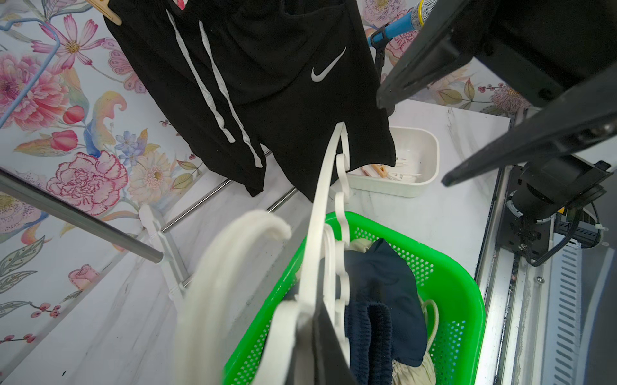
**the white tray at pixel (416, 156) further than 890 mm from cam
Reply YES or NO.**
NO.

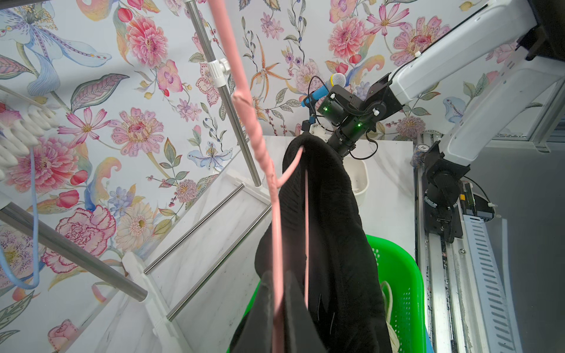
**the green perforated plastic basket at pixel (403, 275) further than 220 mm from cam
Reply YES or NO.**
YES.

